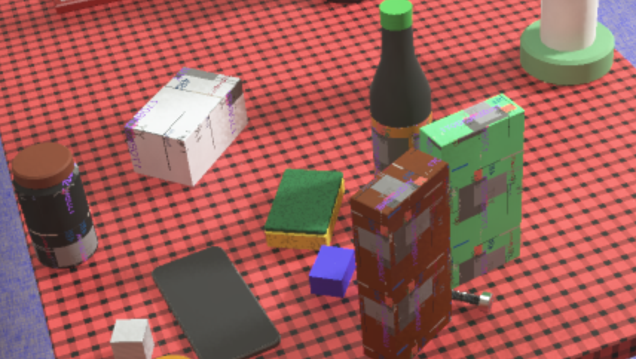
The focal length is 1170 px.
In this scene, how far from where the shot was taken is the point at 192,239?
1191 mm

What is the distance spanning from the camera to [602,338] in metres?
1.034

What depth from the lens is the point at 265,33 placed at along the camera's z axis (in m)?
1.497

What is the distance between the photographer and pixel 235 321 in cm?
108.2

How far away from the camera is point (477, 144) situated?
39.86 inches

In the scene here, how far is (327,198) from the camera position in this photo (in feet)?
3.876

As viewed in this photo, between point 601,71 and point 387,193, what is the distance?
516 mm

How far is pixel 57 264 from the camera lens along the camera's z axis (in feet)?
3.810

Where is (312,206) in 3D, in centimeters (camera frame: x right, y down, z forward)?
(-0.5, 2.8, 117.2)

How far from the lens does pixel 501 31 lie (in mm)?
1455

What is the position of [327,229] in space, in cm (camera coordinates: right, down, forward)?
(1.0, 4.9, 115.1)

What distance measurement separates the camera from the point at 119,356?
3.443 ft

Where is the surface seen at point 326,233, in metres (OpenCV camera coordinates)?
(0.008, 0.053, 1.146)
